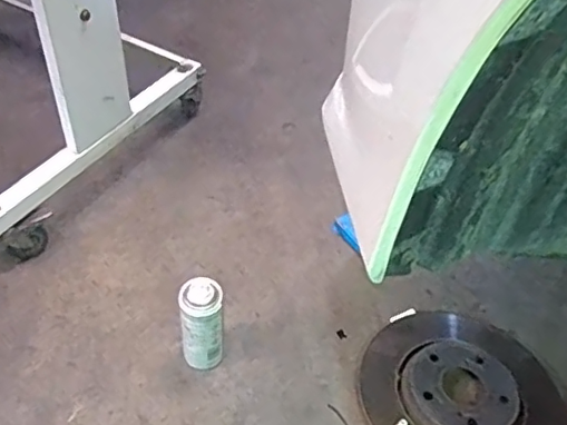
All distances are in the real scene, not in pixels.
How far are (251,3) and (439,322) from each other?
115.5 cm

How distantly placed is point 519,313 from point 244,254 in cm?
50.2

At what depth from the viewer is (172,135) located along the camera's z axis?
139.6 centimetres

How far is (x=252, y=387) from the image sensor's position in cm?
97.5

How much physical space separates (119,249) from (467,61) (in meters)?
0.894

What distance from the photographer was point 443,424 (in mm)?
911

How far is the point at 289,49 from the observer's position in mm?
1629

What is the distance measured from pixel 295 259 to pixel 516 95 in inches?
28.90

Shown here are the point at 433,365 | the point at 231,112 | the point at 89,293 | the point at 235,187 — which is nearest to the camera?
the point at 433,365

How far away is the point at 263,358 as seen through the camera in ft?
3.316

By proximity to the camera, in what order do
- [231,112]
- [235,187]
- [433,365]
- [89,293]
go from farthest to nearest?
[231,112] → [235,187] → [89,293] → [433,365]

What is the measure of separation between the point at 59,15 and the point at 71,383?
0.593 metres

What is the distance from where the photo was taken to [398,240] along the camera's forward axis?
55.3 cm

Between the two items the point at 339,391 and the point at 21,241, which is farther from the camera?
the point at 21,241

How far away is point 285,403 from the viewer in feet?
3.173

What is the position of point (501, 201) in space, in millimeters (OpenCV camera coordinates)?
(193, -10, 582)

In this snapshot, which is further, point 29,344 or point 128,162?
point 128,162

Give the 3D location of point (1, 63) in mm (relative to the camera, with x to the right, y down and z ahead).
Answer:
(-712, -377, 1500)

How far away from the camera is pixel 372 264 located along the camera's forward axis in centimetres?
58.2

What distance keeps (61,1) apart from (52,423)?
65.8 cm

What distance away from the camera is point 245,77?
1.556 meters

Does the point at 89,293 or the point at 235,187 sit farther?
the point at 235,187

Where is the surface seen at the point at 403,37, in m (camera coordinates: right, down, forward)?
(0.132, -0.195, 0.707)
